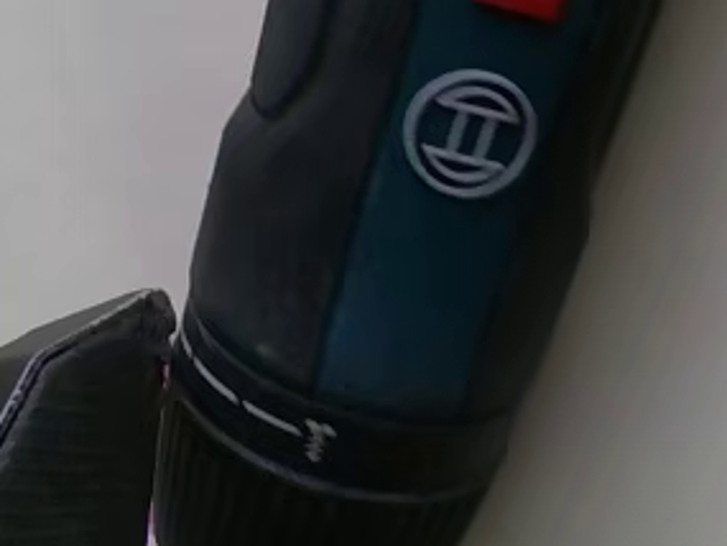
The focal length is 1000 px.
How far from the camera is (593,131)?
92 mm

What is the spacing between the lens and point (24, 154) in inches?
5.24

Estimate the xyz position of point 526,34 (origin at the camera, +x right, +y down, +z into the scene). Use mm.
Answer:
(14, -20, 83)

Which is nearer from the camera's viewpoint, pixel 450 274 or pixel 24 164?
pixel 450 274

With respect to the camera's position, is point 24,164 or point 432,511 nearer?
point 432,511

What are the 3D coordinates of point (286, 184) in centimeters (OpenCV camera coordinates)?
(-0.7, -0.8, 9.2)

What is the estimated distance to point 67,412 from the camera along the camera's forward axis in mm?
86

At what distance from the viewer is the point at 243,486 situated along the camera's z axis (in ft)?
0.328

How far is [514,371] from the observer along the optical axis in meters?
0.100

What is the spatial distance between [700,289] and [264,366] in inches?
2.06

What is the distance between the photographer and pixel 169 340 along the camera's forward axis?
114 millimetres

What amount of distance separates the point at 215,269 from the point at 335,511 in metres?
0.026

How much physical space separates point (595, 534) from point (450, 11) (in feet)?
0.237

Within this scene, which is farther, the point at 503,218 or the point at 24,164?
the point at 24,164

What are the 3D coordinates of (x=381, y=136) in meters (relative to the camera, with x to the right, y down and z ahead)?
(0.002, -0.012, 0.087)

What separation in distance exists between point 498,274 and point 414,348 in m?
0.011

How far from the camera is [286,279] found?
0.093 m

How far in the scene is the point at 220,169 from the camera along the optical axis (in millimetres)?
101

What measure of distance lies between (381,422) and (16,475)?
3.4 centimetres

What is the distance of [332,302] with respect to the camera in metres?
0.093

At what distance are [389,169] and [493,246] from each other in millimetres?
12
